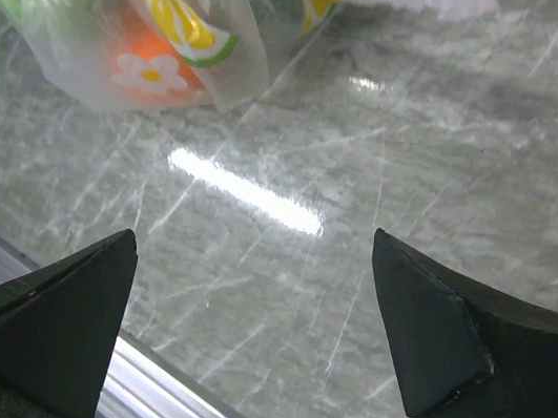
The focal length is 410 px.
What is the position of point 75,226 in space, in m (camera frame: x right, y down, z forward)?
(-0.207, 0.018, 0.413)

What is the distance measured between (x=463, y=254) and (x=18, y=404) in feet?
0.851

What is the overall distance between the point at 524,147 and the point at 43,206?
438 mm

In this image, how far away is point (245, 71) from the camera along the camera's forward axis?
0.819ft

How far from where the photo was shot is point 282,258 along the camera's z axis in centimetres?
32.6

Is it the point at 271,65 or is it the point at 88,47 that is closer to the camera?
the point at 88,47

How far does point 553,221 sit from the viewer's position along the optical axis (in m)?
0.253

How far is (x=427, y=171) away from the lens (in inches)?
10.90

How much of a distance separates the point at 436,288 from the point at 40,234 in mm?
449

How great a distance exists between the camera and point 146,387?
0.398m

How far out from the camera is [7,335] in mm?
78

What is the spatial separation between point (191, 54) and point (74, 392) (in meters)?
0.167

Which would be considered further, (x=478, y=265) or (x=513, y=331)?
(x=478, y=265)

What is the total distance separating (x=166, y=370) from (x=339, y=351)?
171 millimetres

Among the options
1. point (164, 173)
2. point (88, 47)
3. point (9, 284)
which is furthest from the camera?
point (164, 173)

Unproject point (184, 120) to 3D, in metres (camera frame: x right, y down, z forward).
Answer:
(-0.081, -0.076, 0.346)

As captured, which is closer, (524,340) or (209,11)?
(524,340)

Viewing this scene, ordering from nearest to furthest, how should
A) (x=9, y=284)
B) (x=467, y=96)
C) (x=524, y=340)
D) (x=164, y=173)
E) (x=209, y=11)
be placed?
(x=524, y=340) → (x=9, y=284) → (x=209, y=11) → (x=467, y=96) → (x=164, y=173)

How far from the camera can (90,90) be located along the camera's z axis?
0.255 m

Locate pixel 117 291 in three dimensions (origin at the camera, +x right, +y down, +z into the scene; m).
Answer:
(-0.052, 0.027, 0.133)

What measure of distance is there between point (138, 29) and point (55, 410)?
0.191 m

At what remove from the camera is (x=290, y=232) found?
321 millimetres

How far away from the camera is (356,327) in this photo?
0.310 m
